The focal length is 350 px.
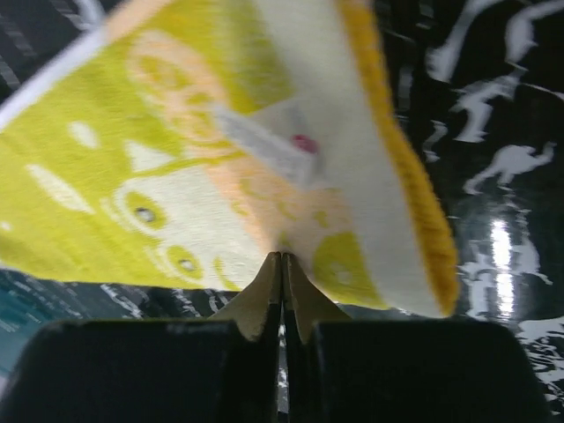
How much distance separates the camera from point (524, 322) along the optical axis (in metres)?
0.133

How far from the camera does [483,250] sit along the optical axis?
11.7cm

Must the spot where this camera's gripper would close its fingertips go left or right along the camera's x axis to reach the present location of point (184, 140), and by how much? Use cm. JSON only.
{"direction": "left", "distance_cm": 3.6}

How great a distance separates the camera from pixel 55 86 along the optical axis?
136 millimetres

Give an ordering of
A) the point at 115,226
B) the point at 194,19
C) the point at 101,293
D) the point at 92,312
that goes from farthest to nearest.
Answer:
the point at 92,312 → the point at 101,293 → the point at 115,226 → the point at 194,19

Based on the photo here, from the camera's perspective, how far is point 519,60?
0.253 ft

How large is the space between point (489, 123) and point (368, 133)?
0.101 ft

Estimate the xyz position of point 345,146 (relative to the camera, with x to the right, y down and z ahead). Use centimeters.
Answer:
(1.8, -2.1, 10.4)

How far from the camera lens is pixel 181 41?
10.2 cm

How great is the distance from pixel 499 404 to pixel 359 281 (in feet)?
0.363

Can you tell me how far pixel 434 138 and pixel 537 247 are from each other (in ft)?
0.165

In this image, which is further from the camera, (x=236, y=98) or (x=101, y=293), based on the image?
(x=101, y=293)

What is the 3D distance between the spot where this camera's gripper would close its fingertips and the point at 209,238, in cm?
3.9

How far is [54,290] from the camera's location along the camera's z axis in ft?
1.241

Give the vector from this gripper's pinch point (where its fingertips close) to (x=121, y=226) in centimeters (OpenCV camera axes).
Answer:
(-8.9, -1.3, 4.1)

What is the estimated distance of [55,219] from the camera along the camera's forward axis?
0.710 feet

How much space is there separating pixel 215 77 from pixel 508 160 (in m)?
0.088

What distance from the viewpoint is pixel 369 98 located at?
0.092m

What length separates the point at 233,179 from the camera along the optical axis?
0.132 m

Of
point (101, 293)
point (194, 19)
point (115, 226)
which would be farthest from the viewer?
point (101, 293)

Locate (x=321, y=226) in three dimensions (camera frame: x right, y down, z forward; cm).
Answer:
(1.3, 0.4, 12.9)

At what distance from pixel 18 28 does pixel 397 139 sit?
14.6cm

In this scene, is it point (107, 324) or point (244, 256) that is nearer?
point (107, 324)

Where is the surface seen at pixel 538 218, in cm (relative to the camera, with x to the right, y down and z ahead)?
(7.5, 0.1, 10.2)

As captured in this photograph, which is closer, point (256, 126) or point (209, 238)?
point (256, 126)

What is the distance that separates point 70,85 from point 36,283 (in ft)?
1.143

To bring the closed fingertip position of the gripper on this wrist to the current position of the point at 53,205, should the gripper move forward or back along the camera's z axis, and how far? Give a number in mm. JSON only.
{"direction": "forward", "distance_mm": 55}
